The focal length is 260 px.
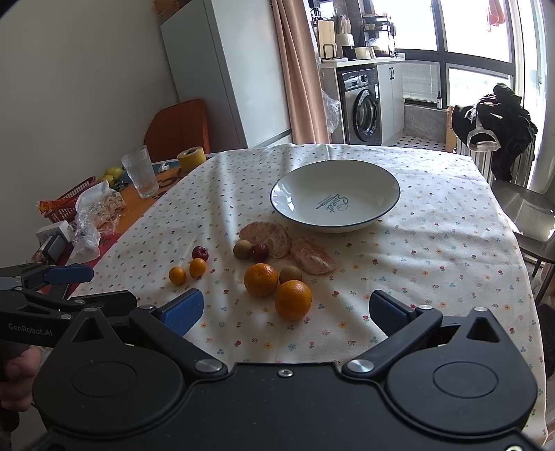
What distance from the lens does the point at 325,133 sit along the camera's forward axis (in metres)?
1.470

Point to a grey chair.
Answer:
[527,212]

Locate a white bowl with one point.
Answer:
(335, 194)

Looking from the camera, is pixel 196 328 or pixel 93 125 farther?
pixel 93 125

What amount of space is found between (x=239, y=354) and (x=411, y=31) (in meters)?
3.116

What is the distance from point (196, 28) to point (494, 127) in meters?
1.463

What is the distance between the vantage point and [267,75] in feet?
3.742

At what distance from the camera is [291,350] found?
0.241 m

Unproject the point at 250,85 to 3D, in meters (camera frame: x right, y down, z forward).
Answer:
(-0.164, -0.684, 1.091)

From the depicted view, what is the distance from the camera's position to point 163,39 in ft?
3.545

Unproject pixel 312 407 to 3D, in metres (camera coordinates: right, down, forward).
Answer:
(0.006, 0.037, 0.044)

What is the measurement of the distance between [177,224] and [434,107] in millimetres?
2839

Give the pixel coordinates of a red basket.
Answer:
[75, 193]

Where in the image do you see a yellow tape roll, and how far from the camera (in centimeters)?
[191,157], 68.2 centimeters

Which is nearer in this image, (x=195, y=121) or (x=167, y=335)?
(x=167, y=335)

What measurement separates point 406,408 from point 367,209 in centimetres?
37.6

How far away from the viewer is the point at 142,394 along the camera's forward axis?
41 millimetres

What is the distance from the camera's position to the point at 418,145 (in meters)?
2.306

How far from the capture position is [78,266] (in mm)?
205

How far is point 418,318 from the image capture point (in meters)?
0.078

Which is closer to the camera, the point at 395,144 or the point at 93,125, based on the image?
the point at 93,125
